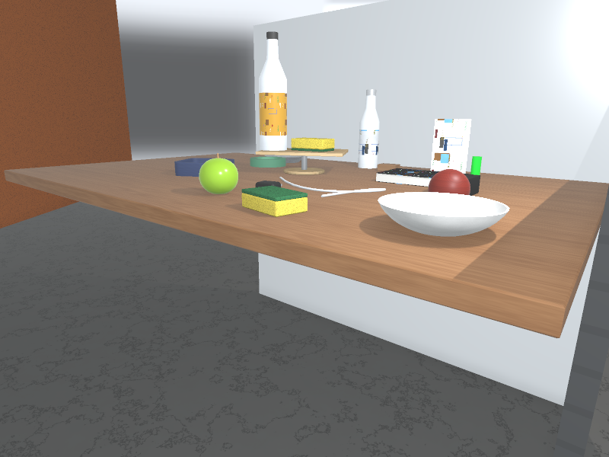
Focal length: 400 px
the sponge near <312, 144> / the bottle near <369, 133> distance (millimeters): 229
the surface at <297, 209> depth value (millimeters): 637
distance between the surface at <267, 199> and the surface at <169, 346> (millimeters): 1200
